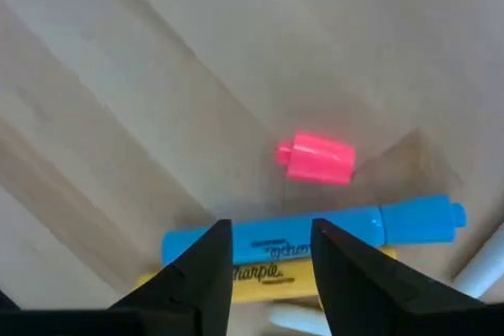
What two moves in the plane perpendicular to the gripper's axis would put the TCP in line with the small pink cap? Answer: Needs 17mm right and 16mm up to point at the small pink cap.
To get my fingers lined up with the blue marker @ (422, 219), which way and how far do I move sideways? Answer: I'd say 54mm right.
